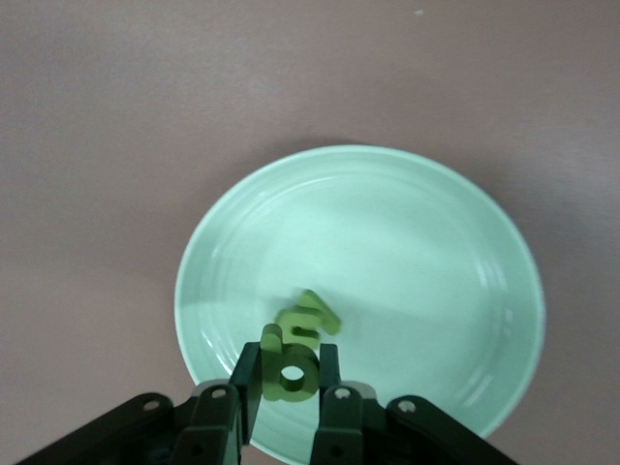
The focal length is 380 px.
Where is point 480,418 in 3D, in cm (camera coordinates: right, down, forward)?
(9.7, 10.5, 21.5)

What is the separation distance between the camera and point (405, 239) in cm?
21.2

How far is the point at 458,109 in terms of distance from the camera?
0.198 meters

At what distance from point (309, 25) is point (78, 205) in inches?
6.85

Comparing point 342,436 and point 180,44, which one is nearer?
point 342,436

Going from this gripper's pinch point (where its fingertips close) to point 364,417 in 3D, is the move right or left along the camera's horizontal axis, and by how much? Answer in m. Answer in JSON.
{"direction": "right", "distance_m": 0.026}

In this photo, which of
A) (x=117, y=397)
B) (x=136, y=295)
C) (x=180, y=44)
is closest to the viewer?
(x=180, y=44)

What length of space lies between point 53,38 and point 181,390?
0.230m

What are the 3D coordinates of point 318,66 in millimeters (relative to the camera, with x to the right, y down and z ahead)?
(3, -90, 199)

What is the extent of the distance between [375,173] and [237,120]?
82 mm

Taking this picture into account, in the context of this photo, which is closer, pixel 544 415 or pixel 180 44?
pixel 180 44

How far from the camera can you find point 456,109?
198 millimetres

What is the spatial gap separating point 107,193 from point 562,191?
0.863ft

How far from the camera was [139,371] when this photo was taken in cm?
25.9

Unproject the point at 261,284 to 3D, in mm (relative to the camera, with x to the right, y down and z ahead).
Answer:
(-32, 29, 228)

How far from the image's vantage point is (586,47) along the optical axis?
0.185 m

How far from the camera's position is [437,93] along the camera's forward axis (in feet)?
0.646

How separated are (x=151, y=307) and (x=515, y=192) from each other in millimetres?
232

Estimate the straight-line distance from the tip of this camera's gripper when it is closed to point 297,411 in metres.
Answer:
0.097

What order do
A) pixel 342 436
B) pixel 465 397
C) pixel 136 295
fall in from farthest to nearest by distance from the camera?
pixel 136 295, pixel 465 397, pixel 342 436

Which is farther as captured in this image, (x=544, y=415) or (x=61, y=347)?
(x=61, y=347)

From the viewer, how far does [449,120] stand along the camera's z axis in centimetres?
20.0

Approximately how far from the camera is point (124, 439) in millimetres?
96

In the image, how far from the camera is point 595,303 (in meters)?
0.218

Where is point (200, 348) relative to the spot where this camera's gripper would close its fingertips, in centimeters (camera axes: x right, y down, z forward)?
(-5.8, 0.5, 6.1)

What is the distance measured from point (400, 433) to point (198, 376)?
0.154 meters

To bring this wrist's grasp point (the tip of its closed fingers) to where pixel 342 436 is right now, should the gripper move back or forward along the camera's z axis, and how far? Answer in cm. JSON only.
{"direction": "back", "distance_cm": 7.4}
